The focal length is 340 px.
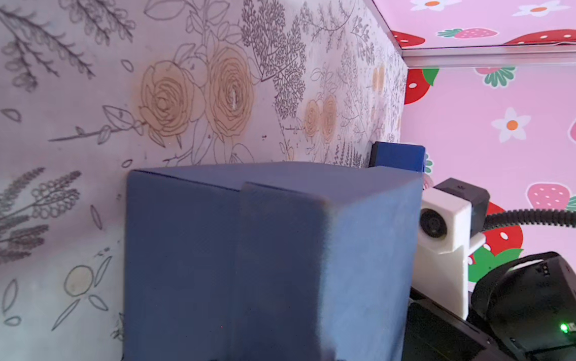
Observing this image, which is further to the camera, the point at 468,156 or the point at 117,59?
the point at 468,156

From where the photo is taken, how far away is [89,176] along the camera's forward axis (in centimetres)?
9.9

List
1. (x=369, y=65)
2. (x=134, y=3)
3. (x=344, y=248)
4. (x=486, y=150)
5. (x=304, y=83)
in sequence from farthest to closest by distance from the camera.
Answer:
(x=486, y=150), (x=369, y=65), (x=304, y=83), (x=134, y=3), (x=344, y=248)

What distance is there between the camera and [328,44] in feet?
0.89

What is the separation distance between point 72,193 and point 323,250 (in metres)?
0.07

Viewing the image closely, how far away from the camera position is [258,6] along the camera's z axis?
17.0cm

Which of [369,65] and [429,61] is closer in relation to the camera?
[369,65]

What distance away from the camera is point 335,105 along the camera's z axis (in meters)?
0.30

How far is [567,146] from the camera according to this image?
2.123 feet

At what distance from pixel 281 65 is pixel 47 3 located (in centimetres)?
13.1

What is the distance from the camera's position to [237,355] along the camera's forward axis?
90 millimetres

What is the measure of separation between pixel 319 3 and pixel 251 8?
0.10m

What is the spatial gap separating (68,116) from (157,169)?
32 millimetres

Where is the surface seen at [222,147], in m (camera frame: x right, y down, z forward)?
(-0.031, -0.014, 0.158)

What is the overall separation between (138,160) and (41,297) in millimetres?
46

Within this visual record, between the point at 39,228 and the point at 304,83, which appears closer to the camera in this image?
the point at 39,228

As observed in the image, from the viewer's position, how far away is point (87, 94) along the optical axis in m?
0.10

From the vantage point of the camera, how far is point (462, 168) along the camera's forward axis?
729 millimetres

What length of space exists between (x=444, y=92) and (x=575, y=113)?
223 mm

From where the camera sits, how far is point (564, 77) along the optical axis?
635mm

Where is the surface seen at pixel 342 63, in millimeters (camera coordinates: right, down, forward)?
(48, -98, 307)

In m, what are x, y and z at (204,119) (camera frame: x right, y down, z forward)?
(-0.036, -0.024, 0.144)

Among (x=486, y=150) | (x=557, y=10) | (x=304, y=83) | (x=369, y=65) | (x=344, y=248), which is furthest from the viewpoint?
(x=486, y=150)
